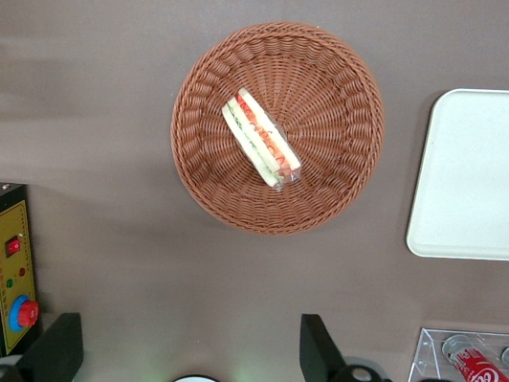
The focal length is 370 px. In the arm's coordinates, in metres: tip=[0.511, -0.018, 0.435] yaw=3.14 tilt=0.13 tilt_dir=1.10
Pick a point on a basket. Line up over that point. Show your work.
Basket: pixel (305, 76)
Spot straight below the gripper: (227, 158)
Gap right in the image ≈ 0.112 m
Gap up in the image ≈ 0.117 m
Image right, in the arm's axes = (cos(yaw), sin(yaw)) = (cos(3.14), sin(3.14)) = (-1.000, 0.002)
Image up, in the arm's axes = (-sin(yaw), cos(yaw)) = (-0.002, -1.000)
Move = gap right · image right + gap up · image up = 0.112 · (-1.000, 0.002) + 0.117 · (-0.002, -1.000) = (-0.112, -0.117) m
New position = tip + move = (0.511, -0.018) + (-0.112, -0.117) = (0.399, -0.135) m
Distance to move = √((-0.112)² + (-0.117)²) = 0.162 m
Already lined up (within 0.02 m)? 0.162 ≥ 0.02, so no
